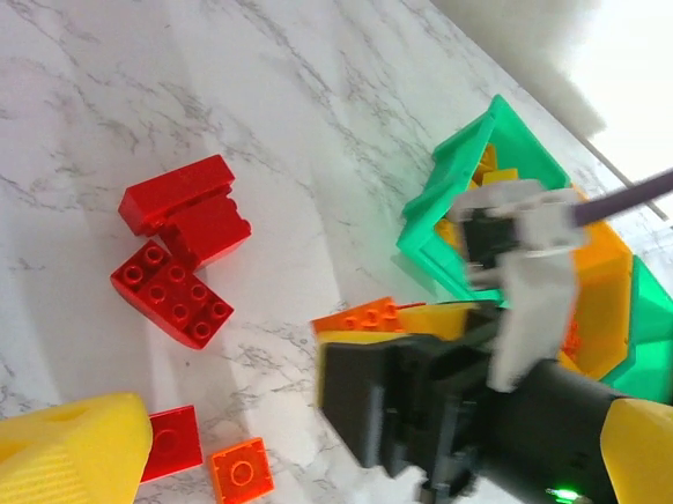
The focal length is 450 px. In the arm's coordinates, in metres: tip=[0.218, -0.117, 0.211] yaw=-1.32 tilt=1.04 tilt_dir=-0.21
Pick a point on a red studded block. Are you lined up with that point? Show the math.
Red studded block: at (153, 280)
Where the gripper would land if lowered vertically: (159, 430)
Error right in the picture ≈ -0.016 m
Error up in the picture ≈ 0.079 m
Picture right, in the arm's axes = (cos(yaw), sin(yaw)) = (cos(-1.32), sin(-1.32)) = (0.248, -0.969)
Picture up, in the arm's axes = (-sin(yaw), cos(yaw)) = (0.969, 0.248)
Move = error right · picture right + error up · picture up = -0.016 · (0.248, -0.969) + 0.079 · (0.969, 0.248) = (0.073, 0.035) m
New position = tip + move = (0.218, -0.117) + (0.073, 0.035) = (0.291, -0.082) m
Length of the move = √(0.073² + 0.035²) = 0.081 m
Lined up (within 0.02 m)? 0.081 ≥ 0.02, so no
